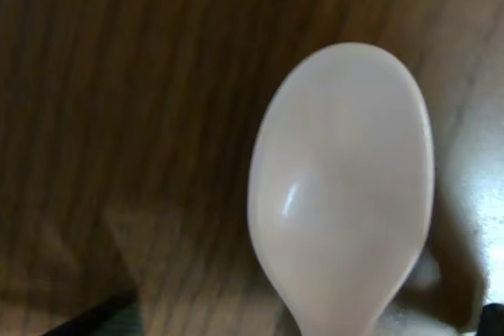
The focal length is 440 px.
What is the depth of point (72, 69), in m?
0.077
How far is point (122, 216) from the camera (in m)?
0.088
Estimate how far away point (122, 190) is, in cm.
8.6
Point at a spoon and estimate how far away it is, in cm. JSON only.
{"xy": [341, 170], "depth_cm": 8.0}
